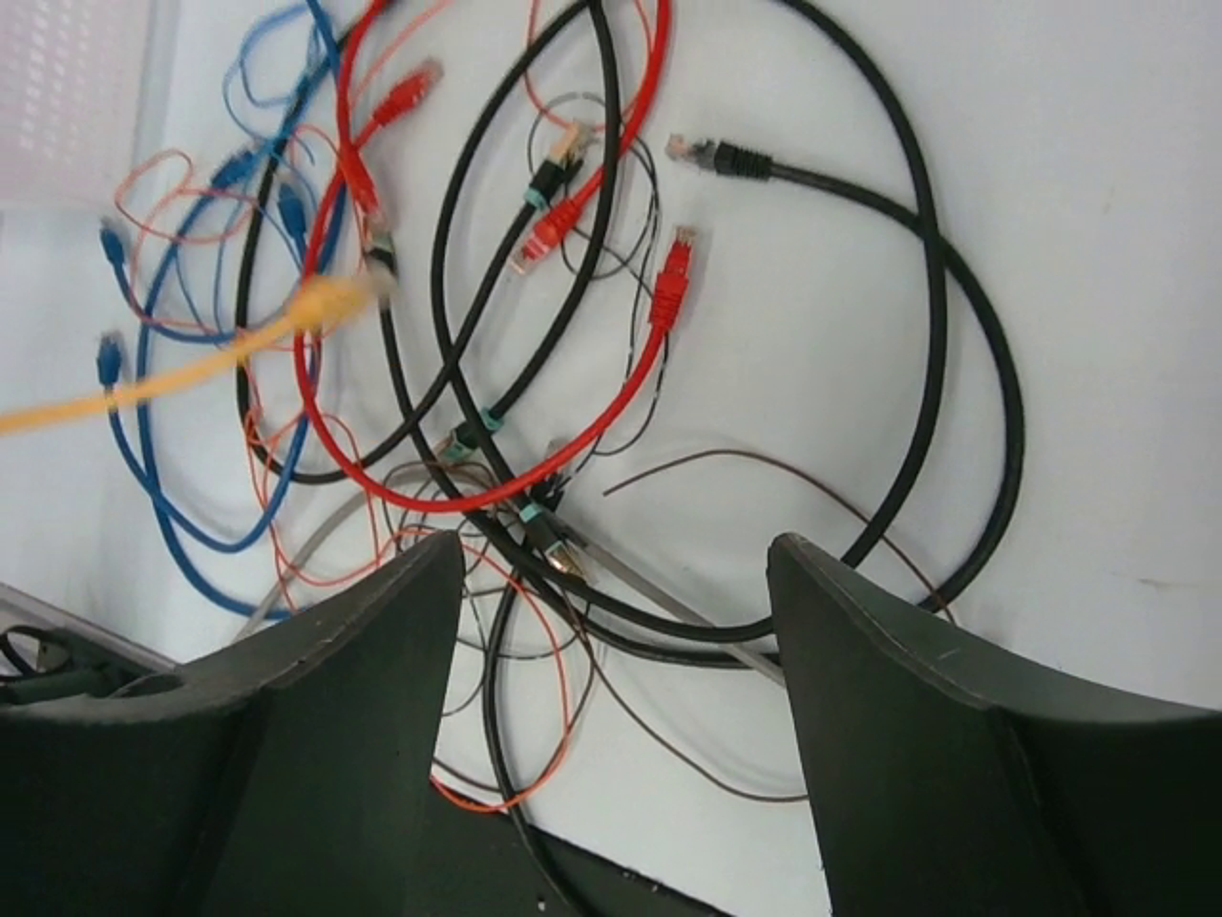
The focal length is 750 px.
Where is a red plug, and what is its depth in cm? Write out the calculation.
Position in the image: (673, 285)
Edge pixels: (661, 328), (686, 228)
Apparent size = √((686 − 661)² + (328 − 228)²) = 103 px
True size ≈ 4.4 cm
Distance = focal length × true size ÷ apparent size = 750 × 4.4 ÷ 103 = 32.0 cm
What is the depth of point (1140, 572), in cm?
23.9
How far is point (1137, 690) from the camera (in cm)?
23.8
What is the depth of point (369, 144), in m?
0.414
